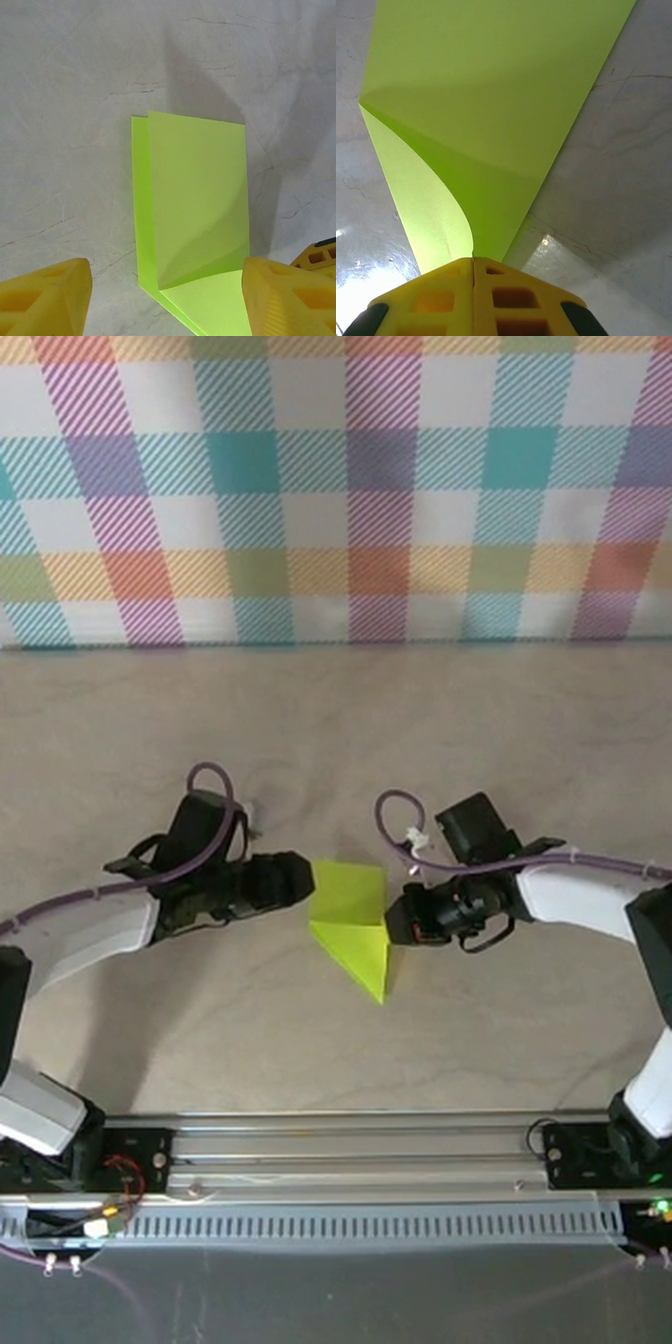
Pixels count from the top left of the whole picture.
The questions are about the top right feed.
In the tool frame, the paper seen at (487, 105) is offset from the fingertips by 0.6 cm to the right, 4.7 cm up and 4.4 cm forward.
